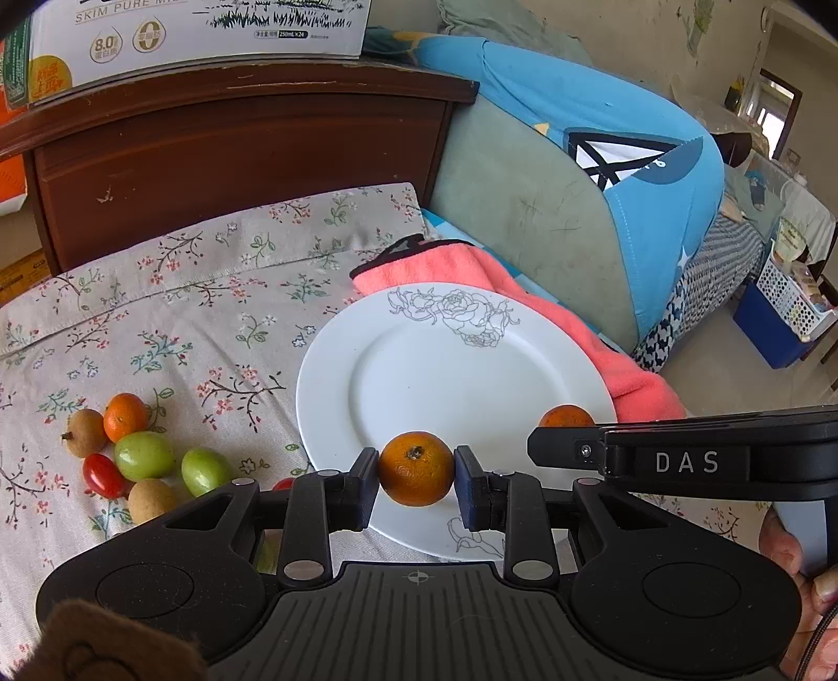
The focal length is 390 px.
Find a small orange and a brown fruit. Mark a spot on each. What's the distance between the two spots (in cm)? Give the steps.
Small orange: pixel (414, 464), depth ≈ 13.8 cm
Brown fruit: pixel (152, 497), depth ≈ 14.5 cm
Gap across the image ≈ 12.7 cm
Depth gap = 14.5 - 13.8 = 0.7 cm
Total distance = sqrt(gap across the image^2 + depth gap^2) = sqrt(12.7^2 + 0.7^2) = 12.7 cm
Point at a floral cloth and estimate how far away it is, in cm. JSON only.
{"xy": [202, 320], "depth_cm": 26.0}
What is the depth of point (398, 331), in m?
0.273
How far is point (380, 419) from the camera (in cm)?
22.7
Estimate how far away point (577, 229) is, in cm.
35.6
